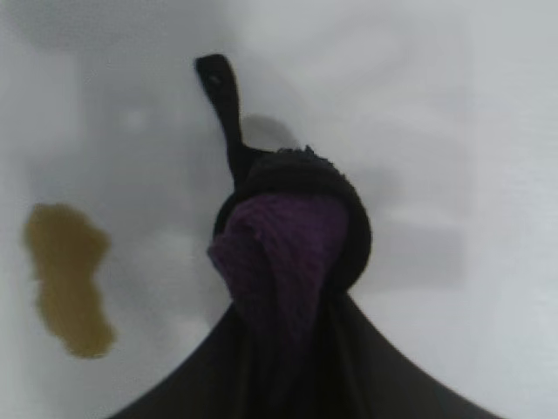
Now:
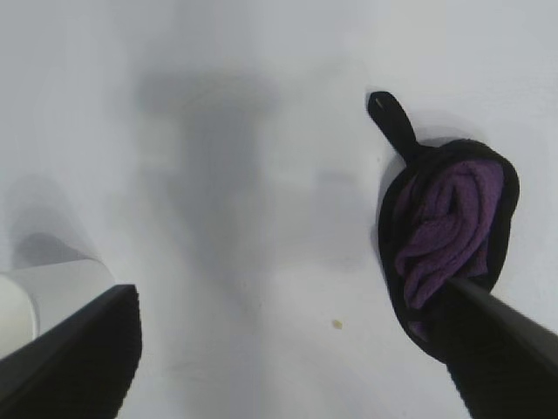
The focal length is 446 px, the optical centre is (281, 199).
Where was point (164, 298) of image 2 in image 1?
out of view
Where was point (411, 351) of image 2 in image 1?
out of view
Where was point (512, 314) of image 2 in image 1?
on the gripper
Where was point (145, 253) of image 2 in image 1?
out of view
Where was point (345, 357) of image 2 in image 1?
out of view
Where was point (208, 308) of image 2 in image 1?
out of view
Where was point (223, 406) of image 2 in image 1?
out of view
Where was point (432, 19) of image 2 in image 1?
[516, 57]
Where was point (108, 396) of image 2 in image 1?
on the gripper
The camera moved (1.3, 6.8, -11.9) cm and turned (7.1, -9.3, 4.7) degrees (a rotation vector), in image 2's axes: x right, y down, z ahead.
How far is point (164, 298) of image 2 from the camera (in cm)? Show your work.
Match in image 1: out of view, so can't triangulate
Estimated depth: about 32.7 cm
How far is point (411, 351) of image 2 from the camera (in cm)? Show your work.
Match in image 1: out of view, so can't triangulate
Estimated depth: about 26.7 cm
